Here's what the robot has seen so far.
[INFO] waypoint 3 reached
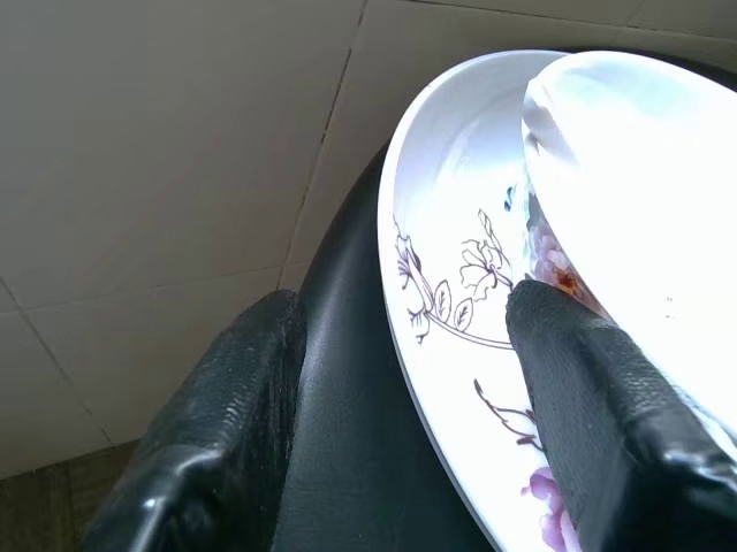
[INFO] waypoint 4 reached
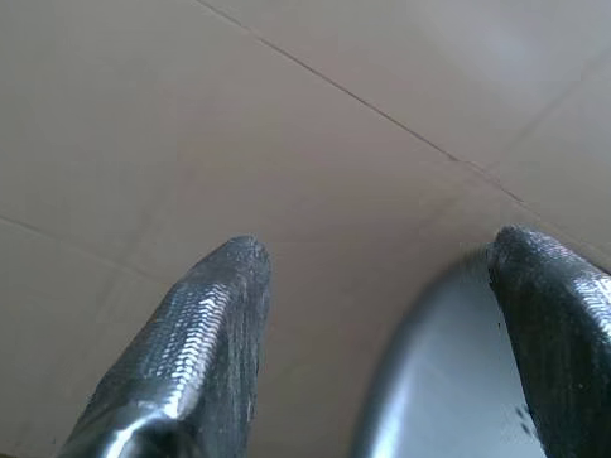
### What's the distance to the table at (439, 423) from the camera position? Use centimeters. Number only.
20

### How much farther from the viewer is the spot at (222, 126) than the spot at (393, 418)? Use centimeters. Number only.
19

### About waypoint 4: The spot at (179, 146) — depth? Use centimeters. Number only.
40

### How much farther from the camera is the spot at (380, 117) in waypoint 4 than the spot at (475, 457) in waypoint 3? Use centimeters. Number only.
29

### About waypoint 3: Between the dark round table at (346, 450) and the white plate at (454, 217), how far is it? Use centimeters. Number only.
9

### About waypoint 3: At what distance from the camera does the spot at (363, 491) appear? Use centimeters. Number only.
9

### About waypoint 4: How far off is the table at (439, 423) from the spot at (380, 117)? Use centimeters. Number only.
24

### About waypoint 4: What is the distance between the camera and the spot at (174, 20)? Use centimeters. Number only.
33

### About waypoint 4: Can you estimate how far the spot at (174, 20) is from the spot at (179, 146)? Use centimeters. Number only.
10

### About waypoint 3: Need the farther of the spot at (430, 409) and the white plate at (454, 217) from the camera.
white plate at (454, 217)

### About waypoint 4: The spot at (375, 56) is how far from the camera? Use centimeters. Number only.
34

